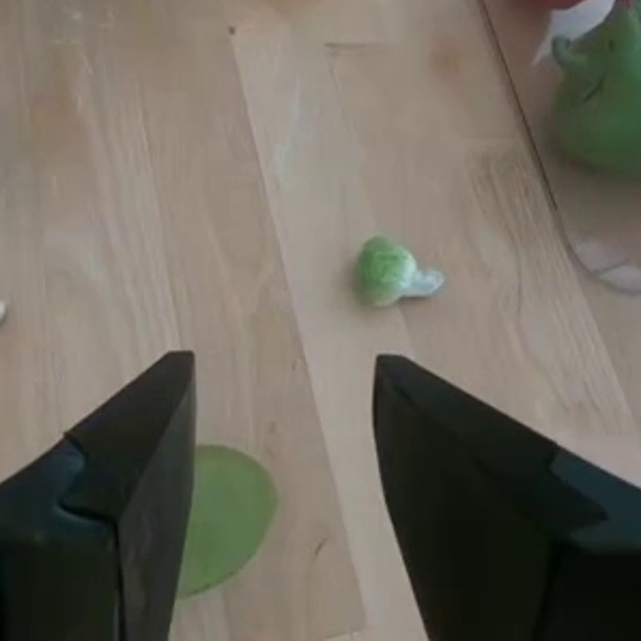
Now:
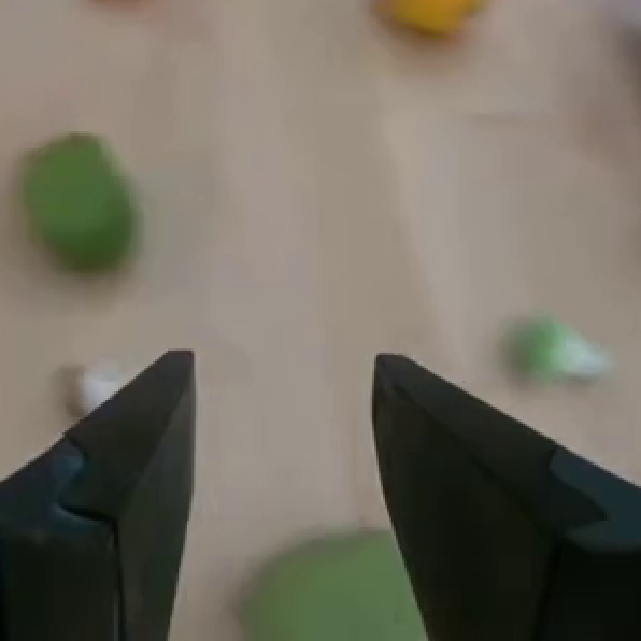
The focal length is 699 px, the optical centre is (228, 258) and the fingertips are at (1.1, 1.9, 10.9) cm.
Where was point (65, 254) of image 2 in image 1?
out of view
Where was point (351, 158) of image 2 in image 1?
[203, 79]
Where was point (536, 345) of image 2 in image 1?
[379, 266]
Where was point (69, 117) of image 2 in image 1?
out of view
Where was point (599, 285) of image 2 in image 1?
[438, 210]
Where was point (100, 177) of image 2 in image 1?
out of view
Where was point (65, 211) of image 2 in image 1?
out of view
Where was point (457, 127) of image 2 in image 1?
[310, 54]
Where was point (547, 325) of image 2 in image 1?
[390, 248]
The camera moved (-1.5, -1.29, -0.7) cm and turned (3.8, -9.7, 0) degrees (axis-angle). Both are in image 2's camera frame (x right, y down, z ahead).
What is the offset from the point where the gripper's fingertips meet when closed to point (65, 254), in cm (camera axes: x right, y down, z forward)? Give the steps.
In image 1: out of view, so can't triangulate
Estimated depth ≈ 26.2 cm
Right of the camera = (x − centre x) × depth ÷ focal length = (65 − 228) × 26.2 ÷ 699 = -6.1 cm
Down from the camera = (y − centre y) × depth ÷ focal length = (254 − 258) × 26.2 ÷ 699 = -0.1 cm
Offset = (right, down, depth) − fingertips = (-6.1, -0.1, 26.2) − (1.1, 1.9, 10.9) = (-7.2, -2.0, 15.3) cm
Is that point where the fingertips would close? no
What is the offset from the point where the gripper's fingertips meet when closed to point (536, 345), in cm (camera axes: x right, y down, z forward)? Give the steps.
In image 1: (379, 266)
Lens distortion: small
With the camera's turn undone = (379, 266) rotated by (-3.8, 9.7, 0) degrees = (510, 314)
Shift in y = 314 − 345 = -31 px
Pixels from centre = 314 − 258 = 56 px
Depth = (focal length × move down − pixels from centre × move ahead) ÷ shift = (699 × (-1.29) − 56 × (-0.7)) ÷ (-31) = (-901.71 − (-39.2)) ÷ (-31) = -862.51 ÷ (-31) = 27.8 cm
Right of the camera = (x − centre x) × depth ÷ focal length = (536 − 228) × 27.8 ÷ 699 = 12.2 cm
Down from the camera = (y − centre y) × depth ÷ focal length = (345 − 258) × 27.8 ÷ 699 = 3.5 cm
Offset = (right, down, depth) − fingertips = (12.2, 3.5, 27.8) − (1.1, 1.9, 10.9) = (11.1, 1.6, 16.9) cm
Is that point where the fingertips would close? no
